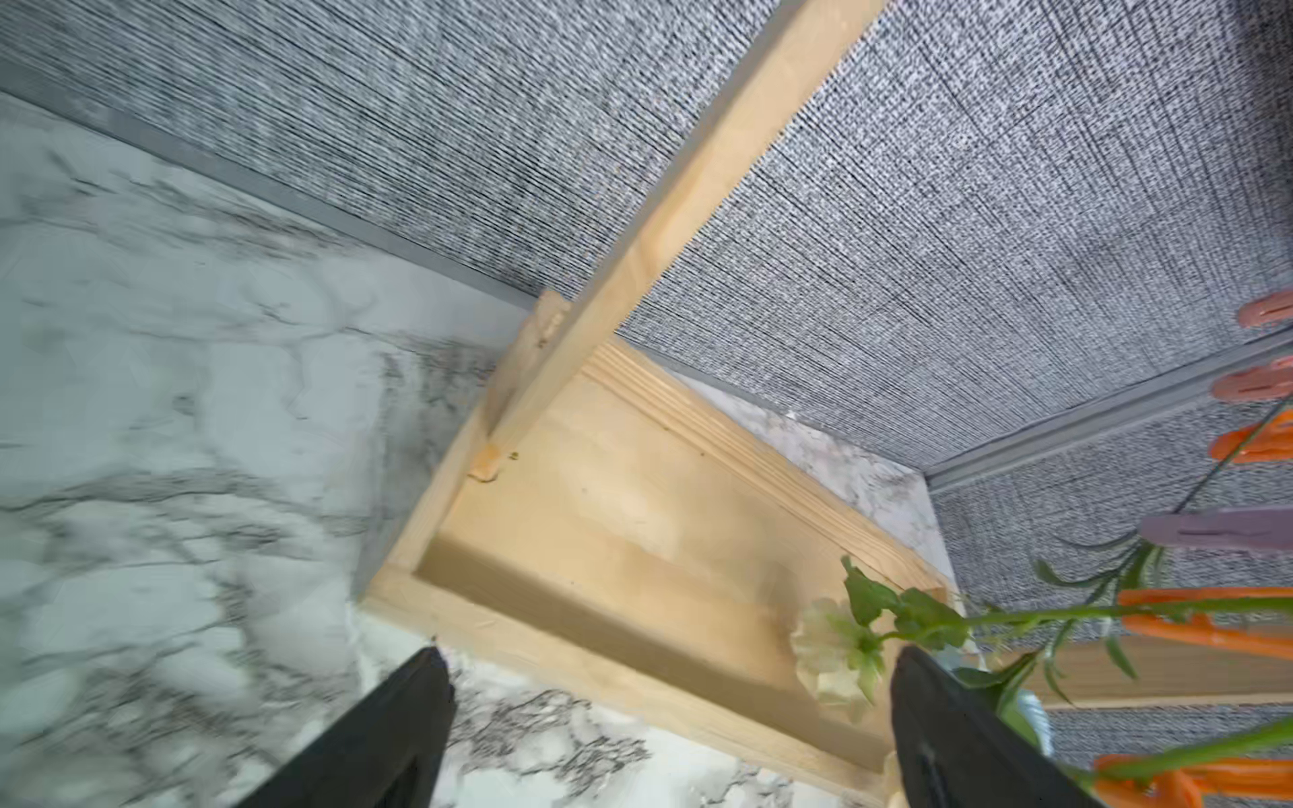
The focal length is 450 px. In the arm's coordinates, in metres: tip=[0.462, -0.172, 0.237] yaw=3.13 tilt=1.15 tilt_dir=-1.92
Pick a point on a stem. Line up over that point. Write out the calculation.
Stem: at (1147, 769)
Going straight down, the gripper lands at: (417, 702)
Offset right in the picture ~ 0.205 m
Offset up in the picture ~ -0.024 m
Picture right, in the arm's axes = (cos(yaw), sin(yaw)) = (cos(3.13), sin(3.13)) = (-1.000, 0.012)
Picture up, in the arm's axes = (-sin(yaw), cos(yaw)) = (-0.012, -1.000)
Move = offset right * picture right + offset up * picture up = 0.205 * (-1.000, 0.012) + (-0.024) * (-0.012, -1.000) = (-0.205, 0.026) m
Goal = tip + move = (0.462, -0.172) + (-0.205, 0.026) = (0.257, -0.146) m
Length of the move = sqrt((-0.205)**2 + 0.026**2) = 0.207 m
Lined up to begin with (within 0.02 m)? 0.207 >= 0.02, so no
